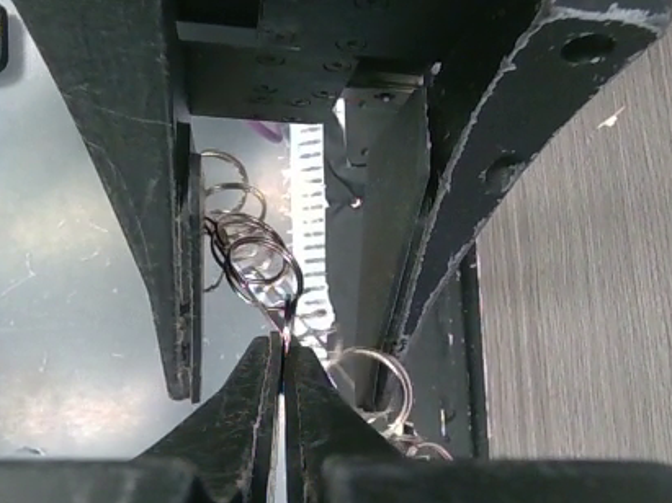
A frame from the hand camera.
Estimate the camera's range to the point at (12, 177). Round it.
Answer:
23 inches.
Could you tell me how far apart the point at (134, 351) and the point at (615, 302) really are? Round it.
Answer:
15 inches.
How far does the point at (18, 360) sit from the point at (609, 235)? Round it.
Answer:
19 inches.
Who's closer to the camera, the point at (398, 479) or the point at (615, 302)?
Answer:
The point at (398, 479).
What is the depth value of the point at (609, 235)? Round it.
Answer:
18 inches.
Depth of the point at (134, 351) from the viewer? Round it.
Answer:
21 inches.
